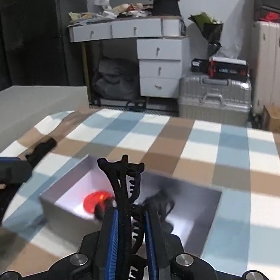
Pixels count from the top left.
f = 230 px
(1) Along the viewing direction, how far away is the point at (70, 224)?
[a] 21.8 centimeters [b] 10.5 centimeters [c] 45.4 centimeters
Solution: [a]
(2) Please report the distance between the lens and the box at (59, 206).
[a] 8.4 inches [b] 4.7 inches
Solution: [a]
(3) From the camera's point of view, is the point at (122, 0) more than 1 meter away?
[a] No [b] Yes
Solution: [b]
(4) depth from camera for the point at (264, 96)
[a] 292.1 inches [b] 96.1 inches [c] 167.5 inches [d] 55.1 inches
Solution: [d]
